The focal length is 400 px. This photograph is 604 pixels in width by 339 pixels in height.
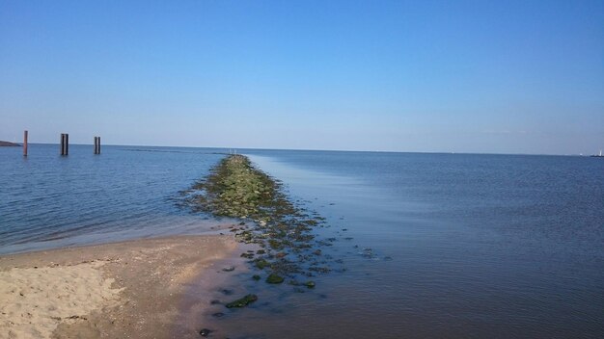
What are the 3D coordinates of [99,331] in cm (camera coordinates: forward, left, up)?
(704, 356, -287)

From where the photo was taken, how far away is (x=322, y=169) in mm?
71750

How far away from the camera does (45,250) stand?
12.3 m

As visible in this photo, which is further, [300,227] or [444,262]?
[300,227]

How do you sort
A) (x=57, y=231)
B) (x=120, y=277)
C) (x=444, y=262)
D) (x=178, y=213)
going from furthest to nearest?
(x=178, y=213) > (x=57, y=231) > (x=444, y=262) > (x=120, y=277)

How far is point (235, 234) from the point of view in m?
15.7

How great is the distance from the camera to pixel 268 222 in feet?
60.2

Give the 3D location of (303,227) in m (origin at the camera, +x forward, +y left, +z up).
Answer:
(17.30, -0.06, -2.53)

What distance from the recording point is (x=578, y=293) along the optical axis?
9977 millimetres

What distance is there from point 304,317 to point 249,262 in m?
4.14

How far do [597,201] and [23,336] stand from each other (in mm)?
34708

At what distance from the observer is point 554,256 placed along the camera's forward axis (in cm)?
1342

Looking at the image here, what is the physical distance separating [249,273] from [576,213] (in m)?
21.3

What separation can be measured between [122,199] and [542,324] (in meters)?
22.9

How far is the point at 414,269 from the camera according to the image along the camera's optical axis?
37.7 ft

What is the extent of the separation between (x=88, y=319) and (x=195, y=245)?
20.7ft

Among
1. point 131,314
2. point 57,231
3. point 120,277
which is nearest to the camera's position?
point 131,314

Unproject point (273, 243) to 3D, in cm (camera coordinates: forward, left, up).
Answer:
(1418, 101, -262)

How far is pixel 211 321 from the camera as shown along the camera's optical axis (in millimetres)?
7781

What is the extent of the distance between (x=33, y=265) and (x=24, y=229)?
6.01 m

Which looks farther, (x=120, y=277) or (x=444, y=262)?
(x=444, y=262)

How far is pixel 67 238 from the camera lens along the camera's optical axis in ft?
46.7

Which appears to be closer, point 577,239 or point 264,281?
point 264,281
